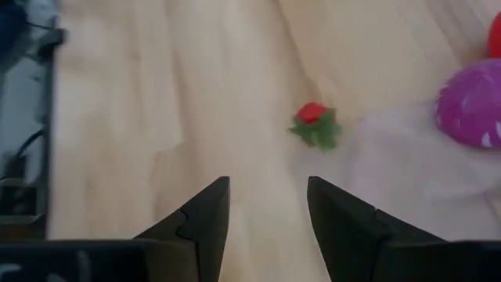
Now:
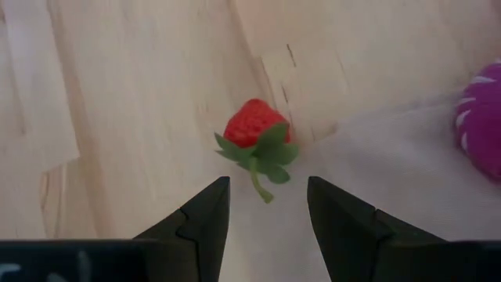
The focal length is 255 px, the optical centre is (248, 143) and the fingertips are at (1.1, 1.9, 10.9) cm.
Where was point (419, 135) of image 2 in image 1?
[415, 123]
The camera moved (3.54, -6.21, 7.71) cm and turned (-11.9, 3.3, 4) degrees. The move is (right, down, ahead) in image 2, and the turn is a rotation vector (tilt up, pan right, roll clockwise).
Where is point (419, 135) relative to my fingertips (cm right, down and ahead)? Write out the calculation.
Same point in image 1: (415, 123)
Lens distortion: small
Without the rotation = (415, 123) rotated by (11.9, -3.3, -4) degrees = (398, 58)
Disparity in y = 58 - 135 = -77 px
Pixels from centre = 58 - 143 = -85 px
Depth = (focal length · move down - pixels from centre · move ahead) / disparity = (255 · (-6.21) - (-85) · 7.71) / (-77) = (-1583.55 - (-655.35)) / (-77) = -928.2 / (-77) = 12.1 cm
Right of the camera = (x - centre x) · depth / focal length = (419 - 248) · 12.1 / 255 = 8.1 cm
Down from the camera = (y - centre y) · depth / focal length = (135 - 143) · 12.1 / 255 = -0.4 cm
Offset = (right, down, depth) - fingertips = (8.1, -0.4, 12.1) - (1.1, 1.9, 10.9) = (7.0, -2.3, 1.2) cm
Would the fingertips close on that exact spot? no
